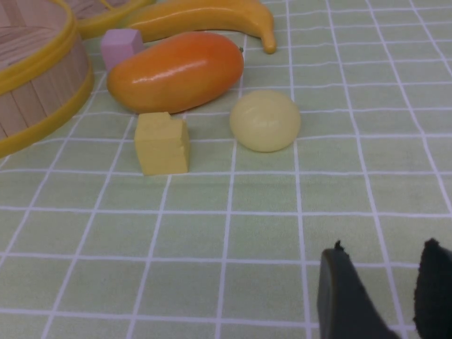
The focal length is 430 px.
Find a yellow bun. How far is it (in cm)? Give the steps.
Position in the image: (265, 112)
Edge pixels: (230, 121), (300, 121)
Span in pixels = 300 − 230 = 70 px
Real span ≈ 5.4 cm
Depth = focal length × real span / span in pixels = 430 × 5.4 / 70 = 33.2 cm
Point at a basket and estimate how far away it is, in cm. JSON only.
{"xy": [0, 72], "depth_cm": 33.5}
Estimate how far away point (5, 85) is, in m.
0.338
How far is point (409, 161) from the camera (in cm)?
31.3
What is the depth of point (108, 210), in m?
0.310
